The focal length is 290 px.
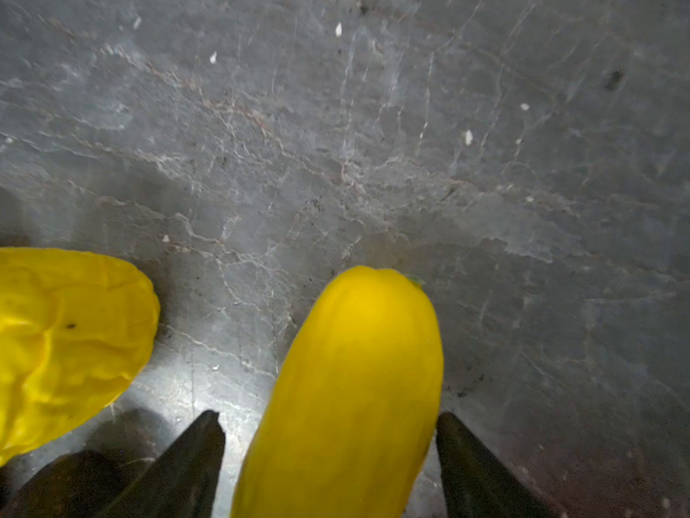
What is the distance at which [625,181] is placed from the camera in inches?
4.83

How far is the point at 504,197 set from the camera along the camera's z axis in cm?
12.3

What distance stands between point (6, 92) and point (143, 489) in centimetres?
17.4

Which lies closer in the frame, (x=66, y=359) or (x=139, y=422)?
(x=66, y=359)

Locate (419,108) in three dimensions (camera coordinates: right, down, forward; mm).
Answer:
(31, -60, 123)

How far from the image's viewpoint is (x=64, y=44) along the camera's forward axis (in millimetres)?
125

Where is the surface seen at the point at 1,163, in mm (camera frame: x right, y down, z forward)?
(-156, -41, 127)

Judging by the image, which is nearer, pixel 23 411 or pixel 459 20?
pixel 23 411

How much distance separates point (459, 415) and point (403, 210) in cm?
8.5

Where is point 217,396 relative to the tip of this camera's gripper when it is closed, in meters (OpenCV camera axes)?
(-0.053, 0.007, 0.032)

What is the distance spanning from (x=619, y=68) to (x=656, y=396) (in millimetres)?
127

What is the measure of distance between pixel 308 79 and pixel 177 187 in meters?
0.07

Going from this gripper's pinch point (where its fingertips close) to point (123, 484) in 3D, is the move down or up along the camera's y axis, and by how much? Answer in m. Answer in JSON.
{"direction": "down", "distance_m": 0.043}

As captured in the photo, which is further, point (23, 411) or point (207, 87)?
point (207, 87)

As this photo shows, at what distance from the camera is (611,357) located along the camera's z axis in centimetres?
12.4

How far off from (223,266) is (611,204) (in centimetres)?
16.5

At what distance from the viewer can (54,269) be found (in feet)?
0.30

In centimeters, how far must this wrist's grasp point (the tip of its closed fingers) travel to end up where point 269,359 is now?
4.4

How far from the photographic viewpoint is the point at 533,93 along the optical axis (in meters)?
0.12

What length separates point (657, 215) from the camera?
12.3 centimetres

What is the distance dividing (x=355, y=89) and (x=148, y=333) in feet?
0.42

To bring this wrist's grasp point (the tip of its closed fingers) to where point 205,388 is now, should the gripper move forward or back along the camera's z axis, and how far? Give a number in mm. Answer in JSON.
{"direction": "forward", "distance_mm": 32}

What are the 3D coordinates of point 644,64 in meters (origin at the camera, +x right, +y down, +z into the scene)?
(0.122, -0.075, 0.122)

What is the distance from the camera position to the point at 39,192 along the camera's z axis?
0.13 metres

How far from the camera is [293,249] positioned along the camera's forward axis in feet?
0.41
